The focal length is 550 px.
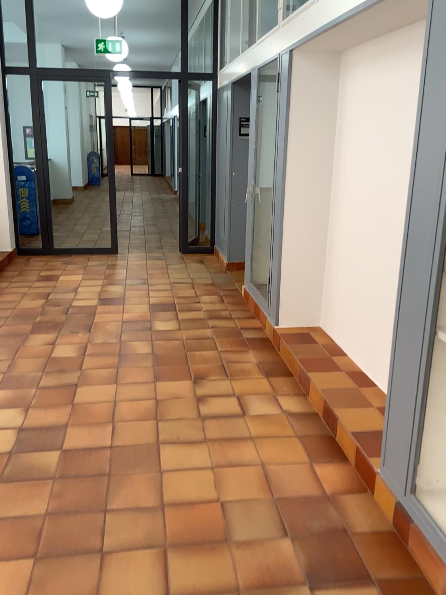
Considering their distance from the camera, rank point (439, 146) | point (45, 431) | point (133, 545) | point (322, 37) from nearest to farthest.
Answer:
point (439, 146), point (133, 545), point (45, 431), point (322, 37)

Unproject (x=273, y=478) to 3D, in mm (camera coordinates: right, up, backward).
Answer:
(239, -854, -2629)

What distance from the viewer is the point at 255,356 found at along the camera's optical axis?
407 cm

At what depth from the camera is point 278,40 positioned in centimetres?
370

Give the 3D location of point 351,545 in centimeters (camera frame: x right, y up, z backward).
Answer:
(51, -99, -222)

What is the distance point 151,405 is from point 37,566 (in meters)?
1.31

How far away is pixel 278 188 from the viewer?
4.34 m

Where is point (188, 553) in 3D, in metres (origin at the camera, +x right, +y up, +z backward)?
(-0.14, -0.99, -2.15)

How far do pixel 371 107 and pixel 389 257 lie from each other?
3.23 feet

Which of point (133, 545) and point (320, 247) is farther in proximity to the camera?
point (320, 247)

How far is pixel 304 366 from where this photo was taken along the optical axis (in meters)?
3.77

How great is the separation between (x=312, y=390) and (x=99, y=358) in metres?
1.53

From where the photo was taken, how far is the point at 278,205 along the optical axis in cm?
433

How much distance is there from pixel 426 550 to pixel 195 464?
1.10 meters

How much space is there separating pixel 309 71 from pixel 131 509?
10.2ft

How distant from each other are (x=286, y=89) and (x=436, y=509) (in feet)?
10.1

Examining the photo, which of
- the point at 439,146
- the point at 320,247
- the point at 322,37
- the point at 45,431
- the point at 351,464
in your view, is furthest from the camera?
the point at 320,247

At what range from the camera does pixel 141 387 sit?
3.53 meters

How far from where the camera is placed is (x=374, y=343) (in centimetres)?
333

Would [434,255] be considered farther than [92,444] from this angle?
No

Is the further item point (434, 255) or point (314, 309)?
point (314, 309)

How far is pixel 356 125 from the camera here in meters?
3.65

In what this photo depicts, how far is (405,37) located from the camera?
289cm
